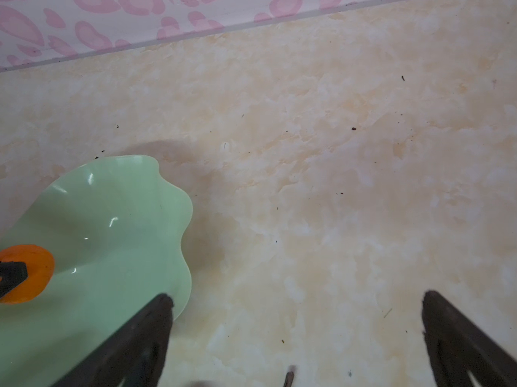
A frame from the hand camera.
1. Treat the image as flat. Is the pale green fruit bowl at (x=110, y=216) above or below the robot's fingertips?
The pale green fruit bowl at (x=110, y=216) appears above the robot's fingertips in the image.
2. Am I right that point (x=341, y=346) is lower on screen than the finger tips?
Yes.
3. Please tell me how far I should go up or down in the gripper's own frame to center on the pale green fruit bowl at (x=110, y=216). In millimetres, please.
Move the gripper 112 millimetres down.
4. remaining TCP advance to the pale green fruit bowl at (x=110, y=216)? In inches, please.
7.6 inches from the fingertips.
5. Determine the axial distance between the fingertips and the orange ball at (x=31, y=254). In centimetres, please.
The orange ball at (x=31, y=254): 12.3 centimetres.
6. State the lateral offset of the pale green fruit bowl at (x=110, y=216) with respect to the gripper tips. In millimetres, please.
223 millimetres left or so.
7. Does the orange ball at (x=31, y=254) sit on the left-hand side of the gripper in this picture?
yes
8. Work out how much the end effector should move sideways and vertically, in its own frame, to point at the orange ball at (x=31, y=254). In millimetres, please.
It's 251 millimetres left and 99 millimetres down.
